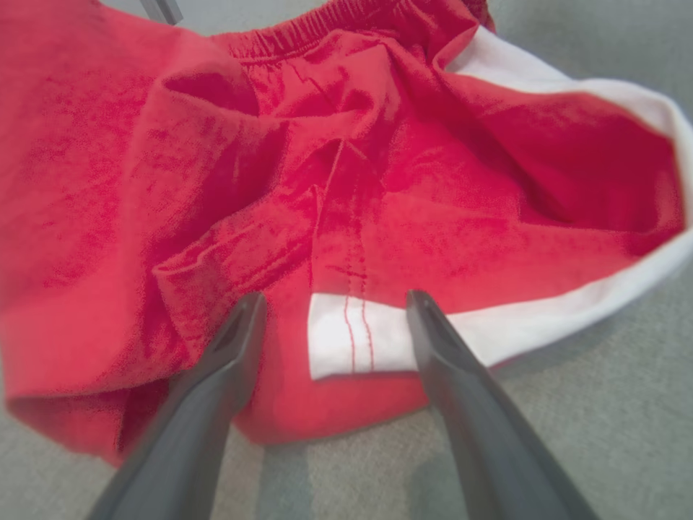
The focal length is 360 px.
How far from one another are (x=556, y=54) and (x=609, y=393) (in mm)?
209

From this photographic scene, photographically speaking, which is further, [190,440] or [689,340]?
[689,340]

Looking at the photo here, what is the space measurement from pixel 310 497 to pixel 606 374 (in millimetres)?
107

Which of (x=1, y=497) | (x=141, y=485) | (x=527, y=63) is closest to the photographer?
(x=141, y=485)

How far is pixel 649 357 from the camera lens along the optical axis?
0.417 feet

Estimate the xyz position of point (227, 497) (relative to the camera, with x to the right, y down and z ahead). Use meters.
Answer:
(-0.036, 0.072, 0.107)

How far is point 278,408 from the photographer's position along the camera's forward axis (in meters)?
0.101

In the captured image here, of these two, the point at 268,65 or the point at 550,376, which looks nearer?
the point at 550,376

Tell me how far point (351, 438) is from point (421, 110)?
0.128 meters

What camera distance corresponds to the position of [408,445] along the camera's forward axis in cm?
11.4

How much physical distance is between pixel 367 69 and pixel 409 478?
0.153 metres

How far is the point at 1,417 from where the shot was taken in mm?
124

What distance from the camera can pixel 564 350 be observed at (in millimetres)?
128

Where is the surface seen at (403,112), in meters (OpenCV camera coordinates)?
(0.024, -0.063, 0.150)

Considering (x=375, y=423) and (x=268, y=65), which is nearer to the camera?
(x=375, y=423)

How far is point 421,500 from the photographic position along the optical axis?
10.7 cm

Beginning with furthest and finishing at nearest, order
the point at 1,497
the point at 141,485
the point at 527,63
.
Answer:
the point at 527,63
the point at 1,497
the point at 141,485

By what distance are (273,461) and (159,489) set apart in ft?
0.210

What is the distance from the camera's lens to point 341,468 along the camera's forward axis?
11.1 cm

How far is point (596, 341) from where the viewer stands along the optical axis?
0.129 metres

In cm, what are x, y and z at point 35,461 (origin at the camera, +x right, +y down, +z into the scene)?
(-10.5, 6.8, 11.5)

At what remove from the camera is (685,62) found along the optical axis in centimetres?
21.1

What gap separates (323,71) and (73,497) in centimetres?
18.7
